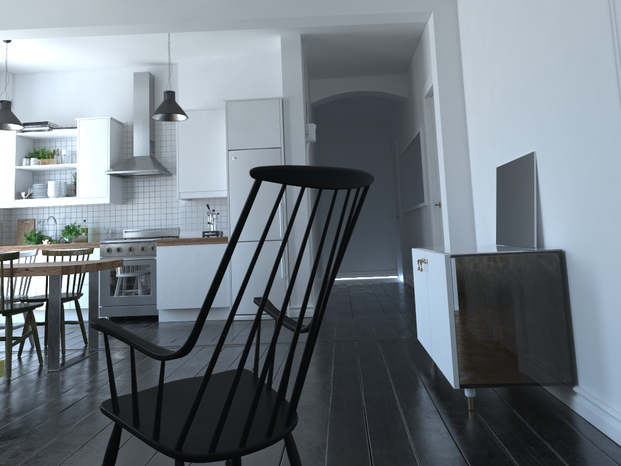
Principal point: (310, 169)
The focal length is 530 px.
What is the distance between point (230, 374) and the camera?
1.83 m

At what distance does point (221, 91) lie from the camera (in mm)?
6634

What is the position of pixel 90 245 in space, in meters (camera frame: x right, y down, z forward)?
(-2.52, 0.87, 6.12)

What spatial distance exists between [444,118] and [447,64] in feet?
1.49

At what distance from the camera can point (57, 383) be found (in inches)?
131

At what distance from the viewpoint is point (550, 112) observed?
260 cm

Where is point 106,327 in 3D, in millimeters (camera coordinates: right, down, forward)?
(-559, 433, 1462)

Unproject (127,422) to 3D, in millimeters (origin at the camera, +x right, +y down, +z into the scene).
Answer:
(-495, 683, 1441)

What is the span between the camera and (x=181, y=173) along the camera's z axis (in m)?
6.15

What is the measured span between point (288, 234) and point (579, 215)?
5.46 ft

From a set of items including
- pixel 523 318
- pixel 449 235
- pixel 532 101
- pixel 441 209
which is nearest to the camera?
pixel 532 101

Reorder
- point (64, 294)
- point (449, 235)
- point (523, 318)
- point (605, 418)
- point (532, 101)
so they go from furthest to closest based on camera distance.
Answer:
point (523, 318)
point (64, 294)
point (449, 235)
point (532, 101)
point (605, 418)

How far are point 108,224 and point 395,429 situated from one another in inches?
206

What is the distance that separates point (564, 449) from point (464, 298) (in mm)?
5091

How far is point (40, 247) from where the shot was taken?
6148 millimetres

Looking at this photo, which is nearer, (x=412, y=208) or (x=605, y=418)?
(x=605, y=418)

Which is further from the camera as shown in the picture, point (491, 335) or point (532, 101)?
point (491, 335)

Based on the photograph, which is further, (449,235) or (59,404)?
(449,235)

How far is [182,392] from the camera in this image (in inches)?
64.8

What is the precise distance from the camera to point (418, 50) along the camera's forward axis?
654cm

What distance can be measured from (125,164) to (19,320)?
2.14 meters

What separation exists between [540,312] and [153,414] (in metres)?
7.35

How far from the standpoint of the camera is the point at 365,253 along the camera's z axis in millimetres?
10410
